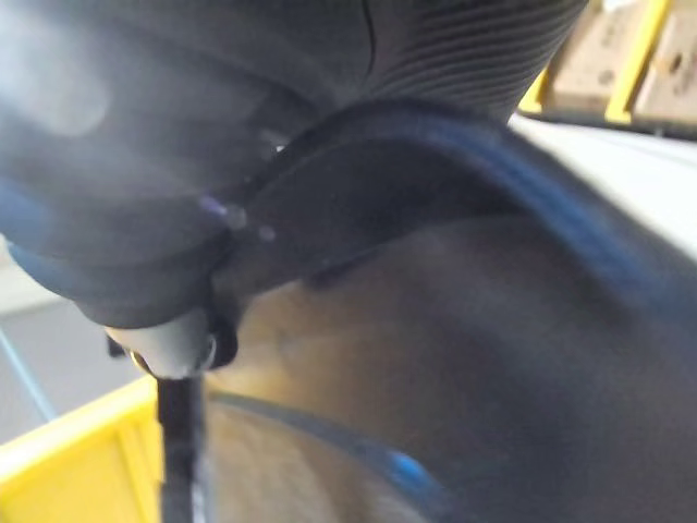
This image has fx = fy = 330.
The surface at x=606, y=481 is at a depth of 9 cm.
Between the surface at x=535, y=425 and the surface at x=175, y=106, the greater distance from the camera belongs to the surface at x=535, y=425.
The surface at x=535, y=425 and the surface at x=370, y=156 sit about 9 cm from each other.
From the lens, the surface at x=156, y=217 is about 9 cm away.
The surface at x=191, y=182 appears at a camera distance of 9 cm.
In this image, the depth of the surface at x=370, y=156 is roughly 9 cm.
